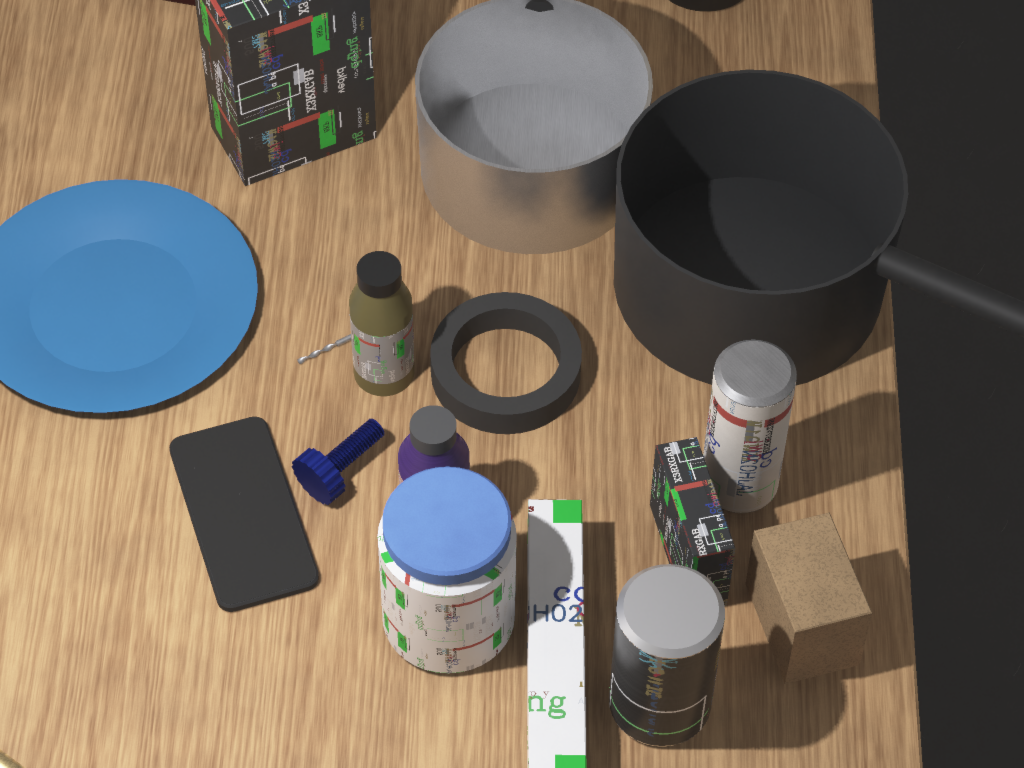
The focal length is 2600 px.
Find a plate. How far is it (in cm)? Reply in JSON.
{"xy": [120, 295], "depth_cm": 185.9}
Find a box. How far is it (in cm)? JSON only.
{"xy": [691, 513], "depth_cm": 167.4}
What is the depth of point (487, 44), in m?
1.935
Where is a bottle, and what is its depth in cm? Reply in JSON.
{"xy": [381, 326], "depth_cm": 174.8}
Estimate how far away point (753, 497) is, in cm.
174.3
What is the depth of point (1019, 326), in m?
1.695
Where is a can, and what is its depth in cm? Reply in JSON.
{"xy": [665, 654], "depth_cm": 156.2}
